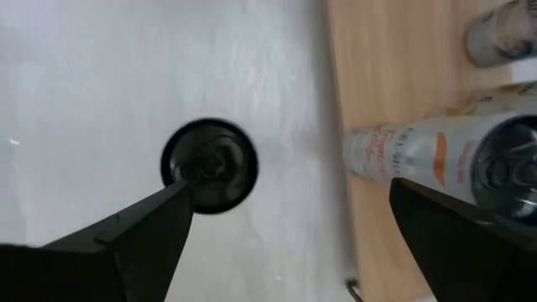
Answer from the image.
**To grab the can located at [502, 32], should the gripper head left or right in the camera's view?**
right

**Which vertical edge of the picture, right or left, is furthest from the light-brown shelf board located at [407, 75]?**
left

